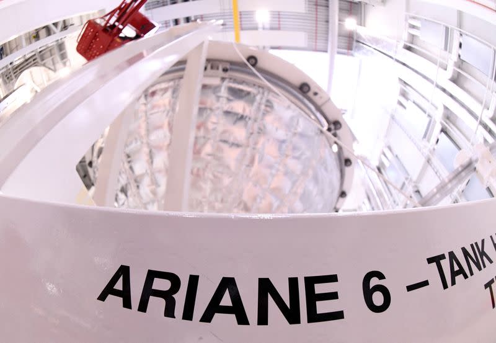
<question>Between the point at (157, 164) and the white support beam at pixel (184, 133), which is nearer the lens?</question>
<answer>the white support beam at pixel (184, 133)</answer>
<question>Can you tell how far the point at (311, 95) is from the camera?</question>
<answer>5.86 m</answer>
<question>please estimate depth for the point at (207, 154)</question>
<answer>5.88 m</answer>
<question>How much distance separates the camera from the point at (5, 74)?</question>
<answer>4.29 m</answer>
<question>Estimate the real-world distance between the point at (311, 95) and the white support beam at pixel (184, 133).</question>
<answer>2.18 m</answer>
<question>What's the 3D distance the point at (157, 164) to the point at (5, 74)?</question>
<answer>2.30 m</answer>
